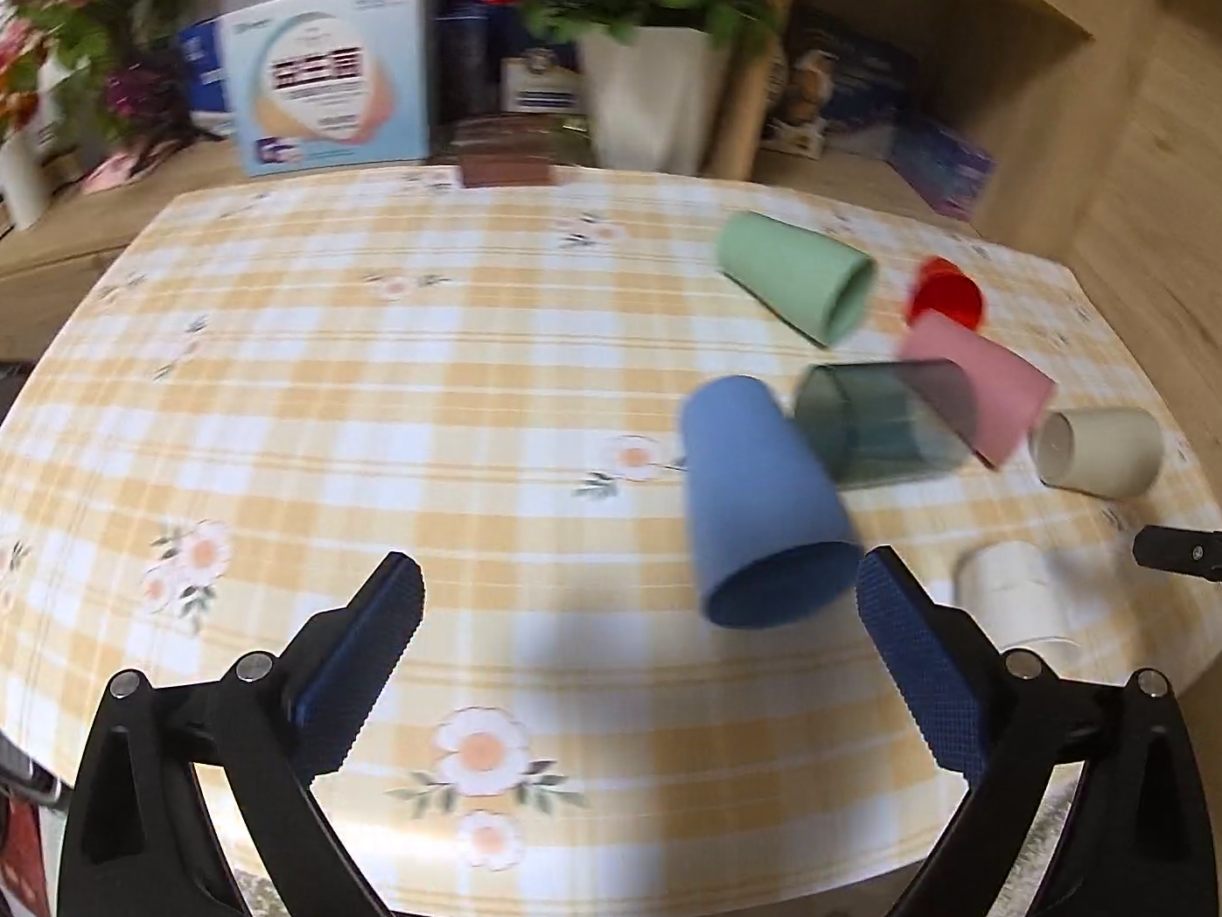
- Scanning the image right to left, which of the blossom vase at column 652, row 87 or the beige cup at column 1075, row 458 would the arm reach last?
- the blossom vase
- Would nudging the beige cup at column 1075, row 458 leftward in the camera's view give it more room from the blue cup at column 773, row 542?
- no
- Should a centred tool travel away from or towards the right side of the frame to grab the box at column 948, row 170?
- towards
